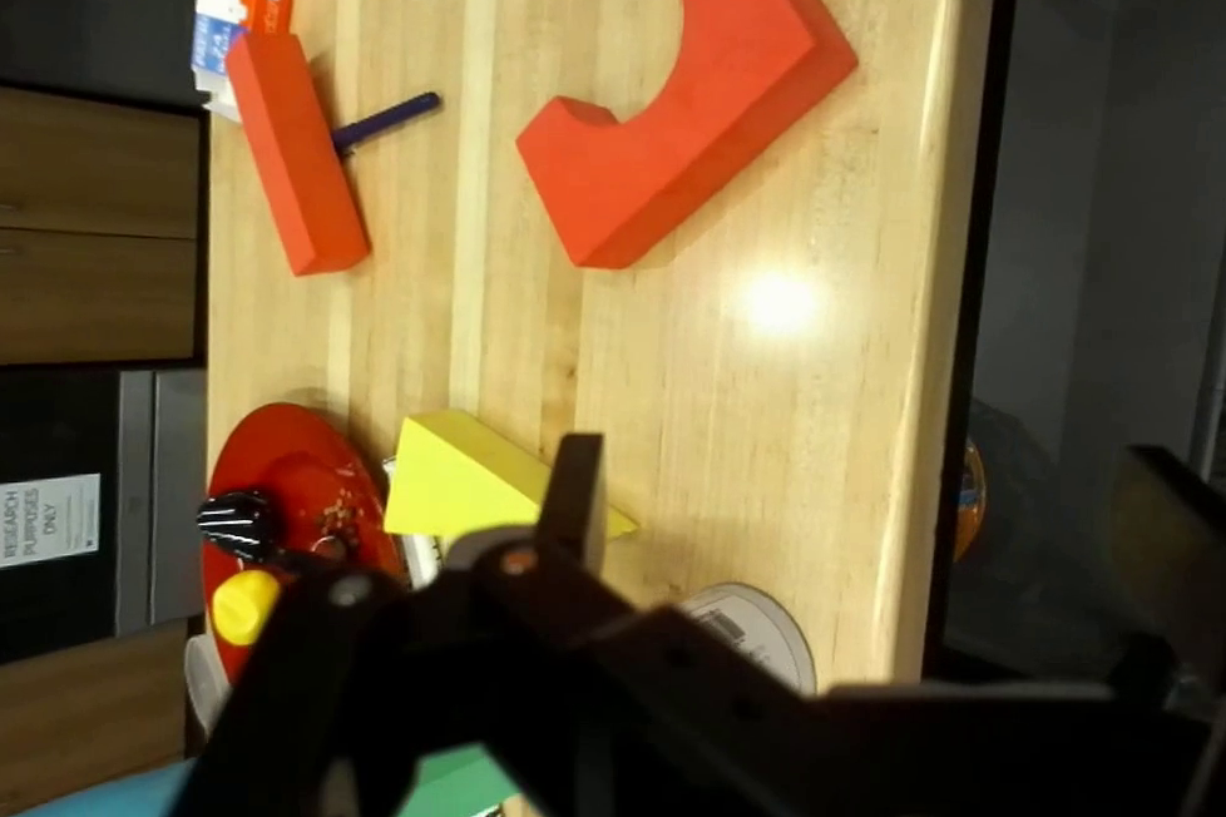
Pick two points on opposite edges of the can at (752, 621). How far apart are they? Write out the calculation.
Physical size ≈ 5.8 cm
Opposite edges: (705, 588), (813, 664)
Size in the image = √((813 - 705)² + (664 - 588)²) = 132 px
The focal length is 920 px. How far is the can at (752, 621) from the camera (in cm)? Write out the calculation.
Depth = focal length · physical size / size in the image = 920 · 5.8 / 132 = 40.4 cm
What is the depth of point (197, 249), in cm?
254.8
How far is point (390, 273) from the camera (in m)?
0.580
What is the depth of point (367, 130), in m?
0.568
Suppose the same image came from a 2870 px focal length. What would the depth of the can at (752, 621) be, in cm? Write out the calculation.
Depth = focal length · physical size / size in the image = 2870 · 5.8 / 132 = 126.1 cm
